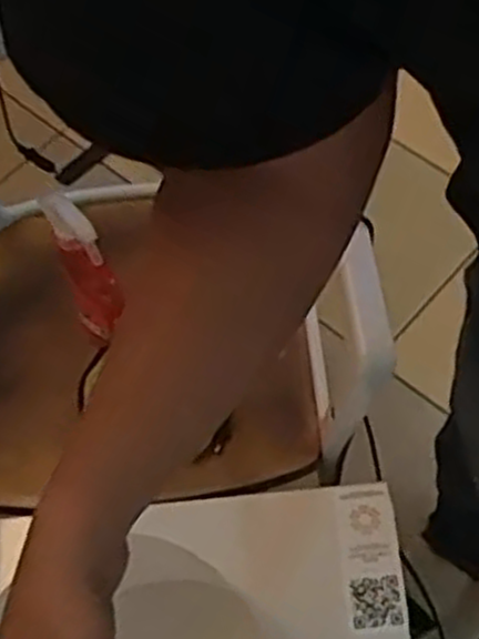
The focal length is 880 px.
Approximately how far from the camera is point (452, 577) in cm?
130.8

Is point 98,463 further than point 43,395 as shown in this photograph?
No

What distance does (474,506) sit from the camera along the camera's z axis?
132.9 centimetres

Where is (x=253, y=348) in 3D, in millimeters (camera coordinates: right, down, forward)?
(7, 16, 469)

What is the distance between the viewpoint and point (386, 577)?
88.2 cm

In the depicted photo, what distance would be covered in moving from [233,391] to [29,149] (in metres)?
0.72

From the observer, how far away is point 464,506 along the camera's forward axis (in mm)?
1331

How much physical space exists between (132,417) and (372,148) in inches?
7.38

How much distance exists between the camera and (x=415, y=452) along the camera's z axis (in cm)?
131.9

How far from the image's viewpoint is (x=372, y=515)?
920 mm

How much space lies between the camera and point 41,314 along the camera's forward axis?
1.12m

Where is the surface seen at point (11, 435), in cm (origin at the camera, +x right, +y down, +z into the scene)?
(-27.6, 14.2, 108.0)

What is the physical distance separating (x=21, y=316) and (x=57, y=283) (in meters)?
0.06

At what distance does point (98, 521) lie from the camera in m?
0.46

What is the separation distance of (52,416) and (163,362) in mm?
709

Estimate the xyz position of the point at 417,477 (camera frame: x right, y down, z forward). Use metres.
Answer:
(0.270, 0.241, 1.321)

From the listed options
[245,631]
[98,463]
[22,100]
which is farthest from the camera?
[22,100]

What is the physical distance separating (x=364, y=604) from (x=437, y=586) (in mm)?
475

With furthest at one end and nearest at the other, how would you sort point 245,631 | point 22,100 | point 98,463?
1. point 22,100
2. point 245,631
3. point 98,463

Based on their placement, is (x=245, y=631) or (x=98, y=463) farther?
(x=245, y=631)

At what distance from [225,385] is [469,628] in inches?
39.75

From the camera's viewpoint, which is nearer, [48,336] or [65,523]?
[65,523]

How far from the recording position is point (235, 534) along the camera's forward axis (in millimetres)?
934
